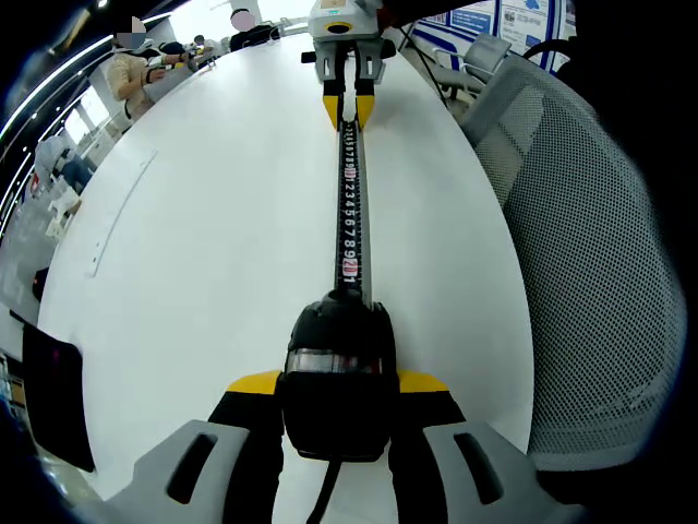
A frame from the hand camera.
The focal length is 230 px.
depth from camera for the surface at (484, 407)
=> 0.132m
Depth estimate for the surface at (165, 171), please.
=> 0.297m
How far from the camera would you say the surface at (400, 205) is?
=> 0.214m
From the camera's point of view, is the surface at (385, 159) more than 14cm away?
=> yes
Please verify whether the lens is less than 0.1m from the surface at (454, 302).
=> no
